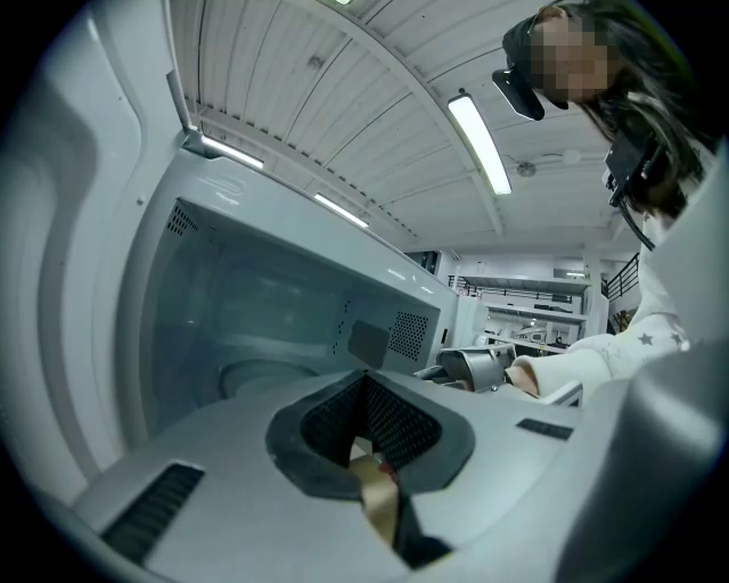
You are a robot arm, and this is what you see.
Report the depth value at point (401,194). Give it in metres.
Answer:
The image puts point (401,194) at a depth of 2.53 meters.
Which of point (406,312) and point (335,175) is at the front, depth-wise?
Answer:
Between point (335,175) and point (406,312), the nearer to the camera turns out to be point (406,312).
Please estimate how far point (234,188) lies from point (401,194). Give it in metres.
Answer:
Between point (234,188) and point (401,194), the distance is 2.95 meters.
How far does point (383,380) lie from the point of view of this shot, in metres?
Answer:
Point (383,380) is at a depth of 0.09 meters.
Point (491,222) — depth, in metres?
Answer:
From where the picture was taken, point (491,222) is about 2.37 meters away.
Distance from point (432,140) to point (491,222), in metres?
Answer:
A straight line from point (491,222) to point (432,140) would be 1.73 meters long.
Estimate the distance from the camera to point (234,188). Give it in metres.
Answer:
The camera sees point (234,188) at a depth of 0.08 meters.
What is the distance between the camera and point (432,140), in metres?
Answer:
From where the picture was taken, point (432,140) is about 1.44 meters away.
